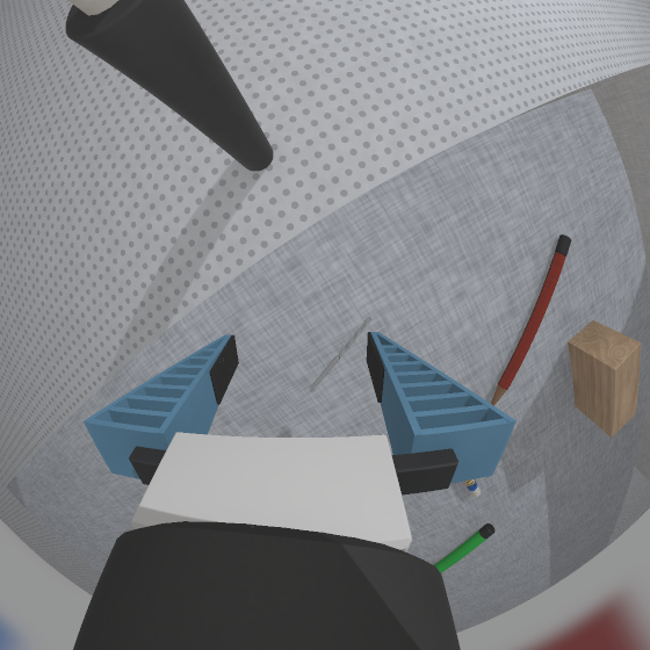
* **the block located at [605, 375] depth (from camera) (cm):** 15.5
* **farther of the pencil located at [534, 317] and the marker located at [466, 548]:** marker
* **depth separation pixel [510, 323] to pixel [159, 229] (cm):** 56.2
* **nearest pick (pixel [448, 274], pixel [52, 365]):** pixel [448, 274]
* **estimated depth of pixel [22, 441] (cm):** 101.8
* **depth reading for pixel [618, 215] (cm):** 16.3
